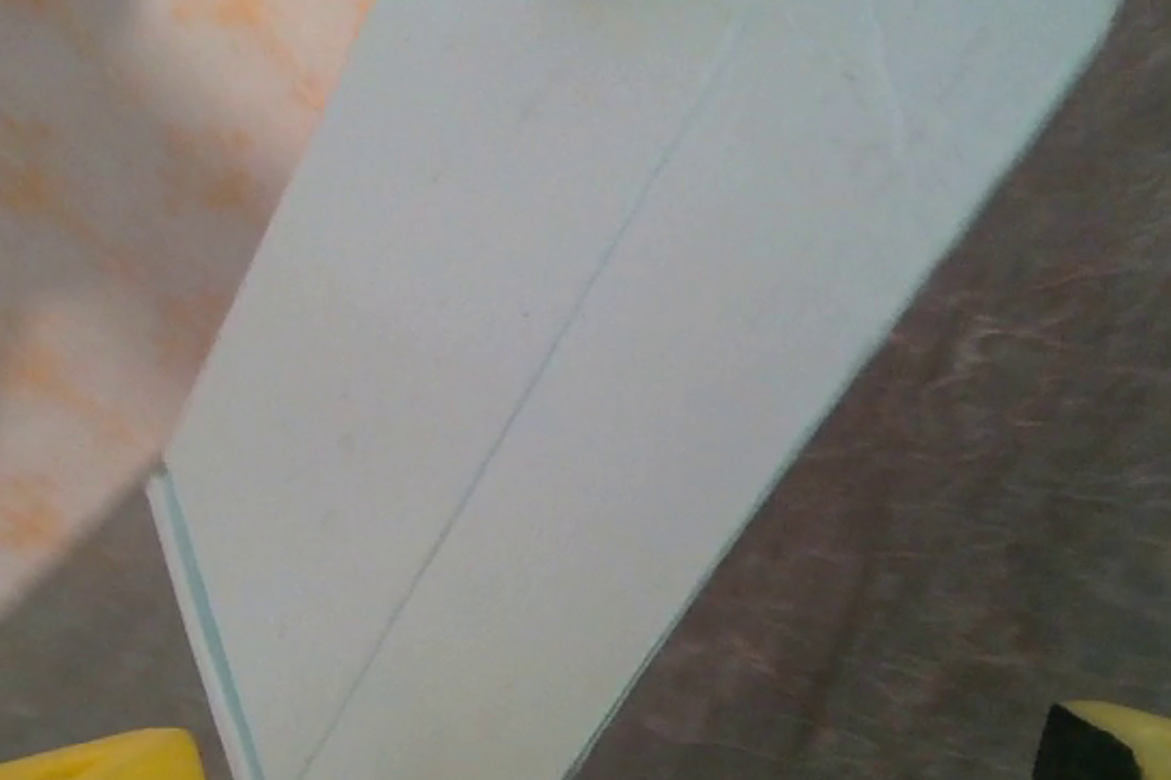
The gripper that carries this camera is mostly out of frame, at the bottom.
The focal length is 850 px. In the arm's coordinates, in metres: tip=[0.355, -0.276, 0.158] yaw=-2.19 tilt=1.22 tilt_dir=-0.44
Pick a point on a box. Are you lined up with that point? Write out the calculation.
Box: pixel (576, 351)
Where the gripper would land if lowered vertically: (616, 748)
Gap right in the picture ≈ 0.005 m (measured parallel to the ground, though from here the point appears left of the landing spot)
Gap up in the picture ≈ 0.041 m
Picture right, in the arm's axes = (cos(yaw), sin(yaw)) = (cos(-2.19), sin(-2.19)) = (-0.580, -0.814)
Picture up, in the arm's axes = (-sin(yaw), cos(yaw)) = (0.814, -0.580)
Move = gap right · picture right + gap up · picture up = 0.005 · (-0.580, -0.814) + 0.041 · (0.814, -0.580) = (0.030, -0.028) m
Target = tip + move = (0.355, -0.276) + (0.030, -0.028) = (0.385, -0.304) m
Length of the move = √(0.030² + (-0.028)²) = 0.041 m
Lined up (within 0.02 m)? 0.041 ≥ 0.02, so no
